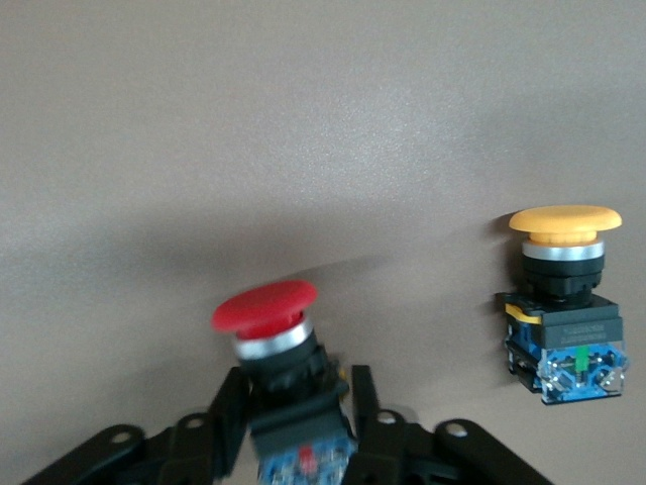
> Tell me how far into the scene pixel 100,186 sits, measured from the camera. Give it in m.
About 0.160 m
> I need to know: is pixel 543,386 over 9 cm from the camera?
Yes
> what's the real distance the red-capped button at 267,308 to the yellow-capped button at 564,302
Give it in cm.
About 11.6 cm
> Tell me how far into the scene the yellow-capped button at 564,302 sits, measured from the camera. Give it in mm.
About 153 mm
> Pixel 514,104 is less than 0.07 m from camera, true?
No
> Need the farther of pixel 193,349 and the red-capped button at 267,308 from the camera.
Pixel 193,349
